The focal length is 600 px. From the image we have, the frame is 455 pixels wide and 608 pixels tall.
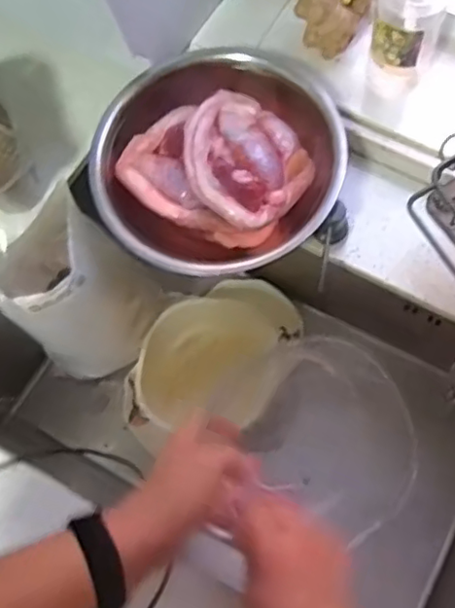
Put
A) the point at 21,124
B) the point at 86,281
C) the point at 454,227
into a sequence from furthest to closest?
the point at 21,124, the point at 86,281, the point at 454,227

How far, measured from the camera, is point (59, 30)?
0.89 meters

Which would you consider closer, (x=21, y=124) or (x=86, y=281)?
(x=86, y=281)

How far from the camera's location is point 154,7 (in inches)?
24.63

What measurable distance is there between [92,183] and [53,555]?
0.37 m

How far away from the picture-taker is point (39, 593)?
0.41 m

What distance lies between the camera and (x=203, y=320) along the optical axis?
0.84 m

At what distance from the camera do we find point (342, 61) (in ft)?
2.26

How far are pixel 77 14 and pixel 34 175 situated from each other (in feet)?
1.06

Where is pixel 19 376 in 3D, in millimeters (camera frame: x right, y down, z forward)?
(-288, 100, 897)

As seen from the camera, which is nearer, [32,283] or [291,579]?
[291,579]

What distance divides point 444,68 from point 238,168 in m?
0.29

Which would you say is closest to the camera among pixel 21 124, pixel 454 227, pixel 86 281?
pixel 454 227

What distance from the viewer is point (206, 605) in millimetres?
651

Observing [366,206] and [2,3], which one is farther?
[2,3]

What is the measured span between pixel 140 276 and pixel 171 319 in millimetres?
103

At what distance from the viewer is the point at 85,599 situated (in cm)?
42.6

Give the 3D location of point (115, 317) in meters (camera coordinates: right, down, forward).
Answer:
(-0.129, 0.014, 0.730)

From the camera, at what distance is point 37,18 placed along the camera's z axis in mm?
848

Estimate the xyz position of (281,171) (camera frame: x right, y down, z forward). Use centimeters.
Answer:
(5.8, -14.0, 62.3)

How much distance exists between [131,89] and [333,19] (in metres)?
0.24

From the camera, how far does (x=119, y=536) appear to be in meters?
0.46

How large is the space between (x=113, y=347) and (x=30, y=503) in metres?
0.19
